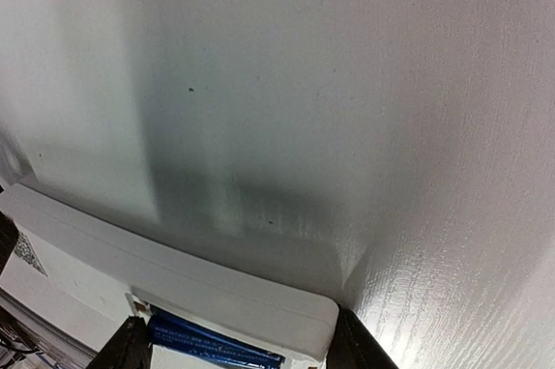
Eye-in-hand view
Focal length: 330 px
**Question:** In this picture, the remote located at <180, 270> is left of the gripper or right?
**Answer:** left

**Question:** In the end effector frame, what up/down move lines me up with the remote located at <180, 270> in m? A rough figure will do.
**Answer:** up: 0.02 metres

